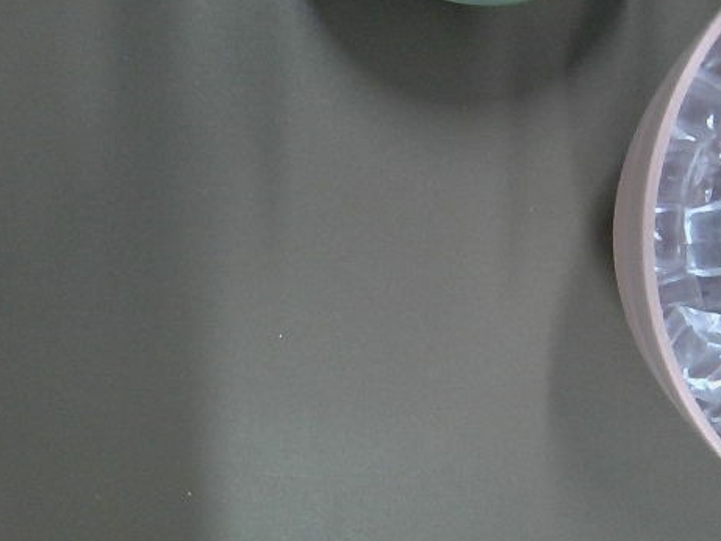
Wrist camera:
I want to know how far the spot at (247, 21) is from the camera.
11.6 inches

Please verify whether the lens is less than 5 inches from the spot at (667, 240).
No

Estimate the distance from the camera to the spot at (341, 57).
11.7 inches

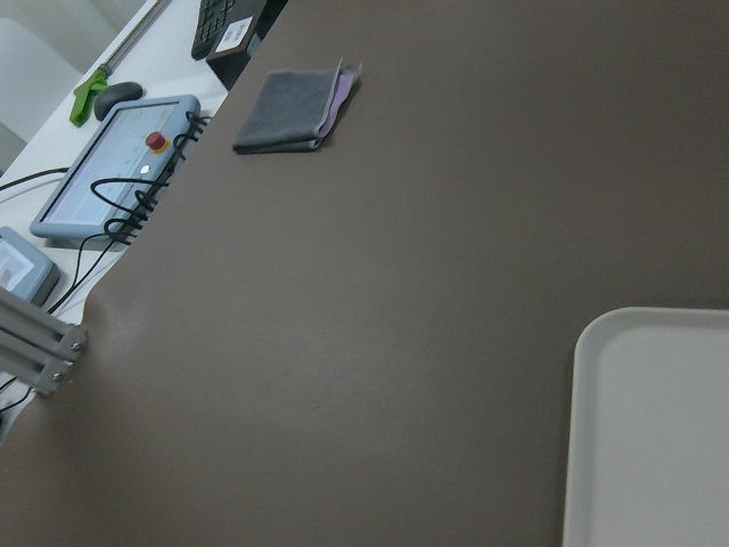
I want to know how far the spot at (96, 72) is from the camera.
46.5 inches

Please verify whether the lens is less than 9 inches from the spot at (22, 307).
No

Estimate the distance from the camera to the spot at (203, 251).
21.2 inches

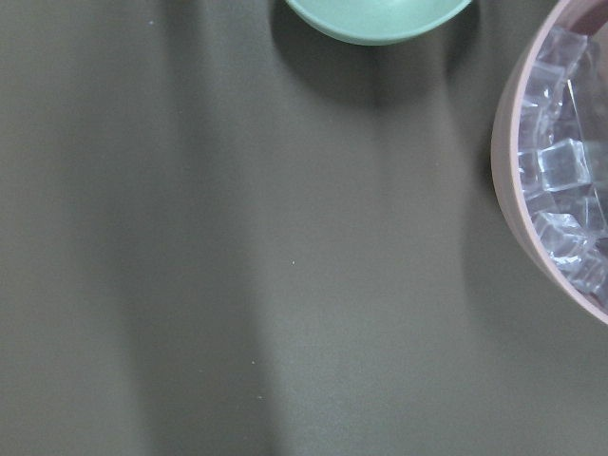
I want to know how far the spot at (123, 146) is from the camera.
11.6 inches

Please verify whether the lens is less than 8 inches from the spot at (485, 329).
No

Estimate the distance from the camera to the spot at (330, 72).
11.5 inches

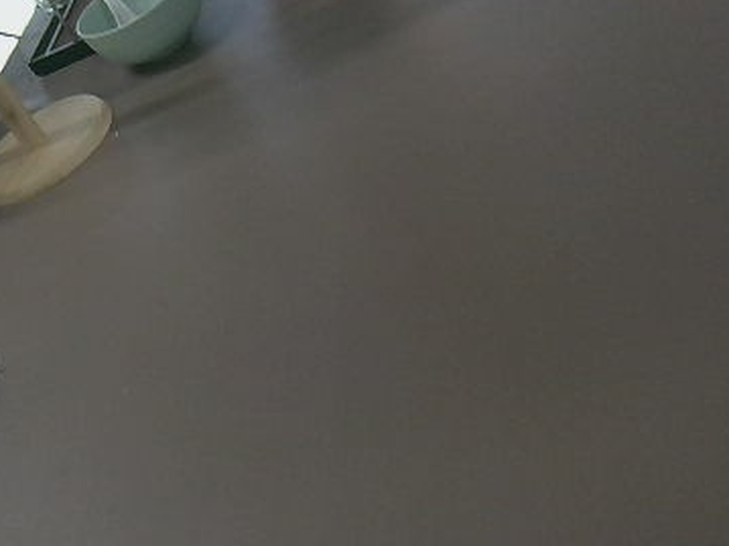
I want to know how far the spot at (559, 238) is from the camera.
20.8 inches

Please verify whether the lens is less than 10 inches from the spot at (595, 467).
No

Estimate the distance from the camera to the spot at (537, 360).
18.5 inches

